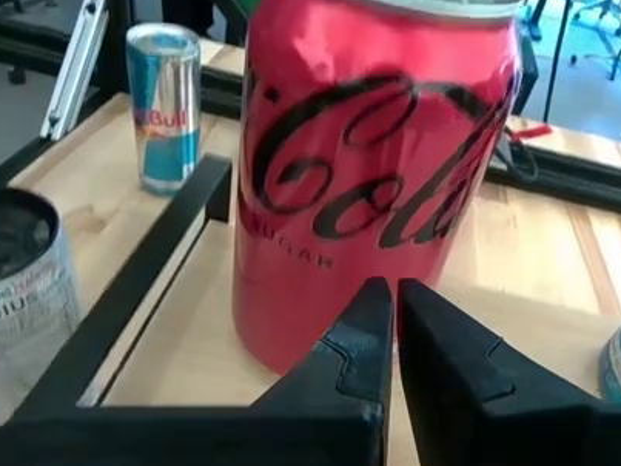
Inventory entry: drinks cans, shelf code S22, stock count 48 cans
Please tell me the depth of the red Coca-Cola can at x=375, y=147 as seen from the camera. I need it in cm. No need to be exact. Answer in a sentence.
In camera coordinates, the red Coca-Cola can at x=375, y=147 has a depth of 10 cm.
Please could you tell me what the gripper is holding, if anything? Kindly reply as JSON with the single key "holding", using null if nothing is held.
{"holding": null}
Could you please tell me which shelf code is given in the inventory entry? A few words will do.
Shelf code S22
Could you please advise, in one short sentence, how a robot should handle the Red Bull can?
Grip it gently around its sides and keep it upright, in case it dents or spills.
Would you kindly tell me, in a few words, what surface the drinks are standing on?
A light wooden tabletop
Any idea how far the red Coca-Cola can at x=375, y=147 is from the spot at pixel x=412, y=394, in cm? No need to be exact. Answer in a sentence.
distance from the red Coca-Cola can at x=375, y=147 to the spot at pixel x=412, y=394 is roughly 5 cm
